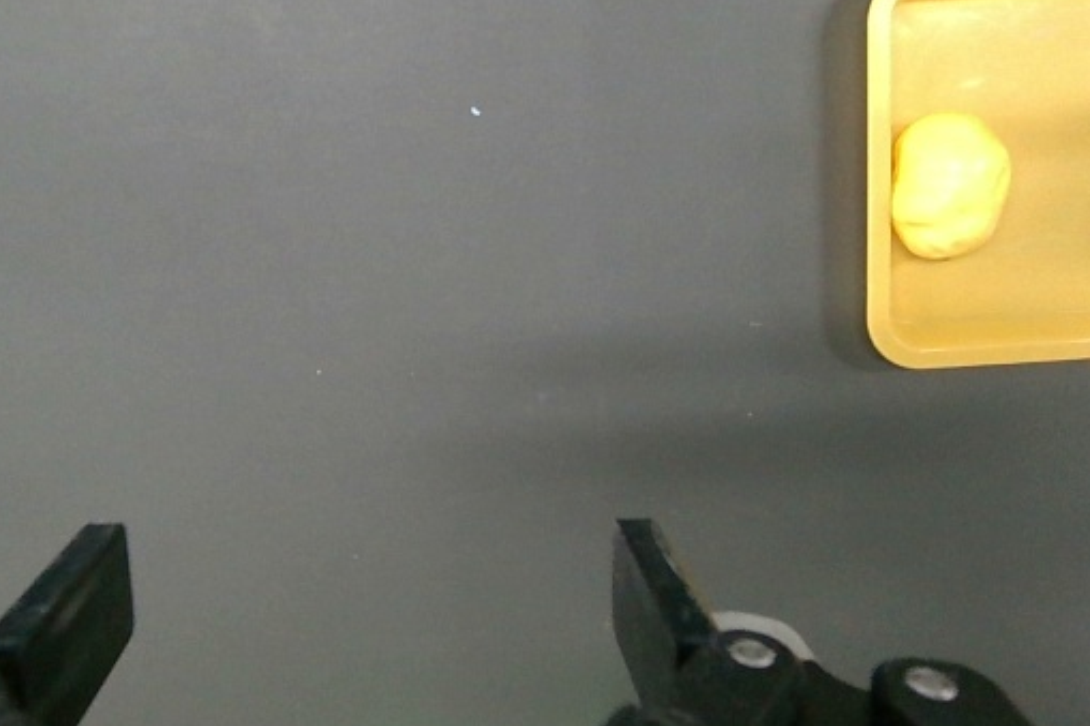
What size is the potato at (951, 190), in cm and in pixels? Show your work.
True span ≈ 9.0 cm
Edge pixels: (951, 114), (951, 258)
Apparent span = 258 - 114 = 144 px
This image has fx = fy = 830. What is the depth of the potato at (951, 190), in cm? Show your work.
Depth = focal length * true span / apparent span = 830 * 9.0 / 144 = 51.9 cm
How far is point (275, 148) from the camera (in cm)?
57.7
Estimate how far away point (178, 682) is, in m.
0.65
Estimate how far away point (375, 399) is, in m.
0.60
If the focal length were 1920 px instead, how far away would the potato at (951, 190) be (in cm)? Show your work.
Depth = focal length * true span / apparent span = 1920 * 9.0 / 144 = 120.0 cm
